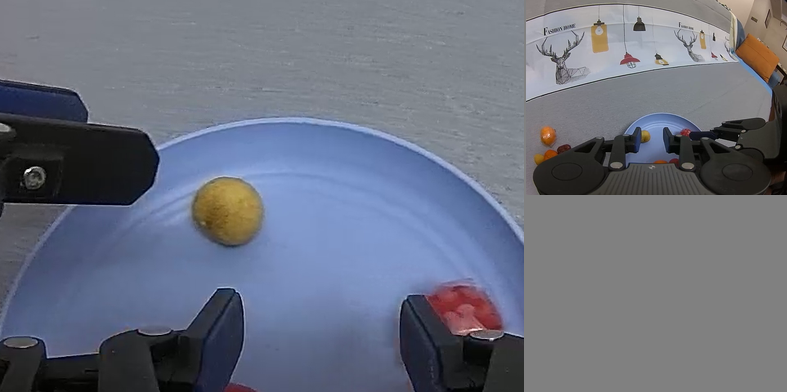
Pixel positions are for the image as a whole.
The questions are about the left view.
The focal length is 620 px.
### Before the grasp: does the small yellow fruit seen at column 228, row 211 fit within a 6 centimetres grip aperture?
Yes

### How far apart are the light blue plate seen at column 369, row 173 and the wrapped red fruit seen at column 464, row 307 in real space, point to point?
Roughly 7 centimetres in a straight line.

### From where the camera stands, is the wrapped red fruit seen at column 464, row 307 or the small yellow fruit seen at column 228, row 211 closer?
the wrapped red fruit

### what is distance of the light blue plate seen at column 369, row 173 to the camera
It's 24 centimetres away.

